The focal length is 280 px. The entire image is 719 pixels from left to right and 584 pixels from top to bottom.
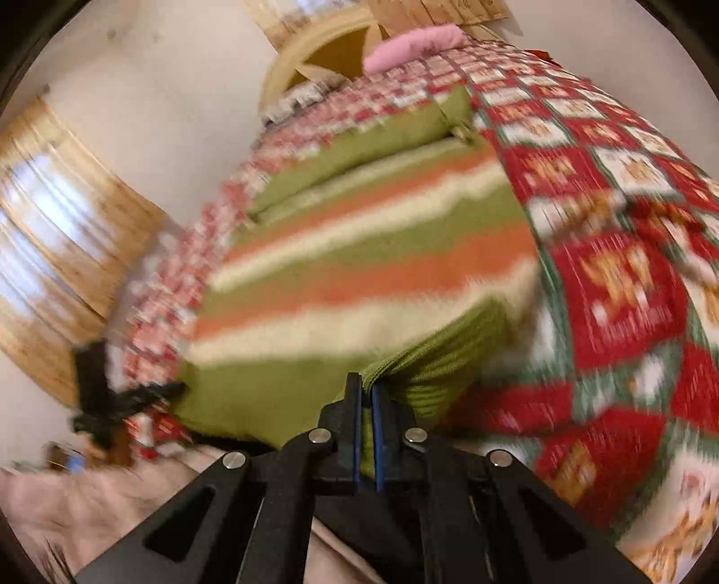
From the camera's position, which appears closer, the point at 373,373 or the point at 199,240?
the point at 373,373

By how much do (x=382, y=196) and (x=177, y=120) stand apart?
248.2 centimetres

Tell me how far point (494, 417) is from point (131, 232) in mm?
2148

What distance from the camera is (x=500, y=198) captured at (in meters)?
0.174

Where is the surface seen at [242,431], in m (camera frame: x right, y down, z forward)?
(-0.109, 0.111, 0.222)

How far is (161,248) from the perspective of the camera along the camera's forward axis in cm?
159.1

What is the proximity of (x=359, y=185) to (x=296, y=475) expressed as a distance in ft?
1.053

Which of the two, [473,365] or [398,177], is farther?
[398,177]

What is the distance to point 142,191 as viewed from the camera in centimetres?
138.8

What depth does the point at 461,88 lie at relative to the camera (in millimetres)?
314

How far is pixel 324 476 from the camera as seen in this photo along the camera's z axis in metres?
0.065

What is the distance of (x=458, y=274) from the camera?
168 mm

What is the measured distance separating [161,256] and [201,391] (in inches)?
74.03

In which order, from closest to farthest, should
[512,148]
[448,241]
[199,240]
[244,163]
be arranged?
[448,241] → [512,148] → [199,240] → [244,163]

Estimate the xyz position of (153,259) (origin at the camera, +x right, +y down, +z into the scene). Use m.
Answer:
(-1.478, -0.364, 1.545)

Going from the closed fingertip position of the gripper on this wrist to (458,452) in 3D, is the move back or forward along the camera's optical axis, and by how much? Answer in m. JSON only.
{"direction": "back", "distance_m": 0.059}

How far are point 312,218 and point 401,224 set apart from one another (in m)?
0.146

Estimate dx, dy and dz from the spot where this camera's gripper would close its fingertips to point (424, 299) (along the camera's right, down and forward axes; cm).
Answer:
(3.9, -4.4, 4.5)

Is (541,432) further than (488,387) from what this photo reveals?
No

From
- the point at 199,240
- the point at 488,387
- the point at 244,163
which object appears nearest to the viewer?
the point at 488,387

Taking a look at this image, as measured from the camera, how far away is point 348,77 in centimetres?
135.9

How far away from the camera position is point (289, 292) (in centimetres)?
26.5

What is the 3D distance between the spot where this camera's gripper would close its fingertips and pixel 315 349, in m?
0.088

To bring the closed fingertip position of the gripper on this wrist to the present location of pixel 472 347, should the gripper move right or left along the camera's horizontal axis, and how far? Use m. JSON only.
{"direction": "right", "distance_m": 0.049}

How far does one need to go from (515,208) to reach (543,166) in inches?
3.23

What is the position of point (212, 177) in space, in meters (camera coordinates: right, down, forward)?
(-1.265, -1.134, 1.910)

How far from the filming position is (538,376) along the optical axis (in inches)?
4.80
